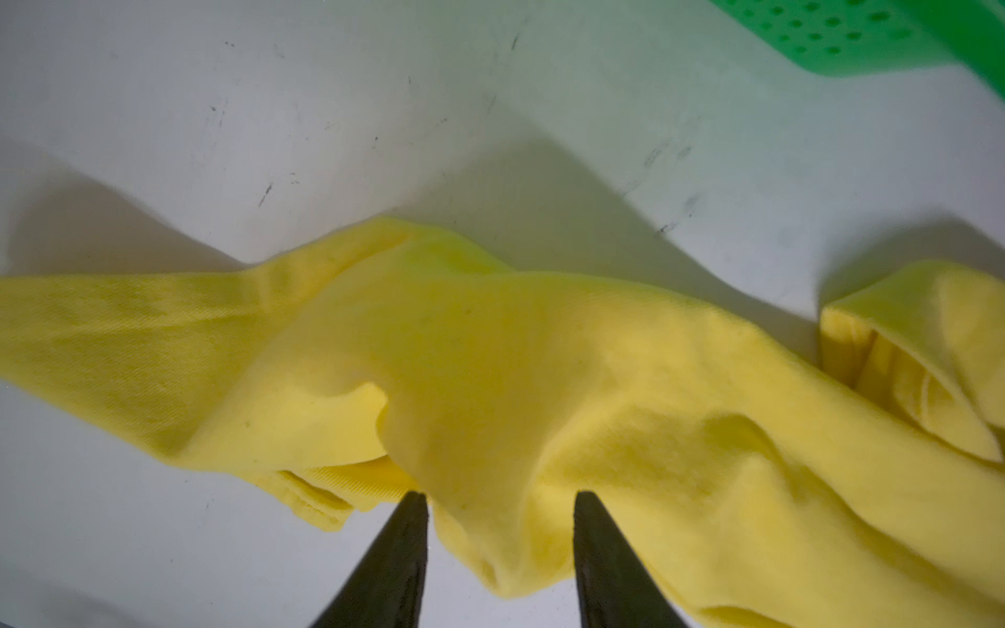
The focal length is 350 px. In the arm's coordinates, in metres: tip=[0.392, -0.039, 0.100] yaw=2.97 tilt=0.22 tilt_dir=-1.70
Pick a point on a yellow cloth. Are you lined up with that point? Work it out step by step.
Yellow cloth: pixel (780, 482)
Where the gripper would land: (499, 373)
Gap right in the image ~ 0.122 m
Gap up in the image ~ -0.031 m
Image right, in the arm's axes = (cos(yaw), sin(yaw)) = (cos(2.97), sin(2.97)) = (-0.985, 0.171)
Image up, in the arm's axes = (-sin(yaw), cos(yaw)) = (-0.171, -0.985)
Move = gap right * image right + gap up * image up = 0.122 * (-0.985, 0.171) + (-0.031) * (-0.171, -0.985) = (-0.115, 0.051) m
Target = tip + move = (0.392, -0.039) + (-0.115, 0.051) = (0.277, 0.012) m
Distance to move = sqrt((-0.115)**2 + 0.051**2) = 0.126 m
Lined up (within 0.02 m)? 0.126 >= 0.02, so no
